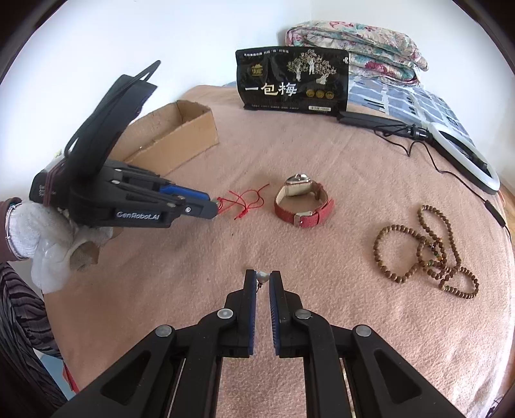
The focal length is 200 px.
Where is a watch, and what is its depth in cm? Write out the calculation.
Location: (299, 185)
Edges: (280, 188), (326, 218)
Apparent span = √((326 − 280)² + (218 − 188)²) = 55 px
Actual span ≈ 6.0 cm
Depth = focal length × actual span / apparent span = 200 × 6.0 / 55 = 21.8 cm
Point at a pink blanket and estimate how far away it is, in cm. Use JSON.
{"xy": [172, 276], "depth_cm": 18.1}
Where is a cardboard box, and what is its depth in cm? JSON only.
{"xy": [177, 131], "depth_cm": 24.3}
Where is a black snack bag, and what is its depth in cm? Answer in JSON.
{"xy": [294, 79], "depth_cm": 31.9}
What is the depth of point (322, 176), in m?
0.242
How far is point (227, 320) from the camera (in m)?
0.073
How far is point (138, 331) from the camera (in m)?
0.148
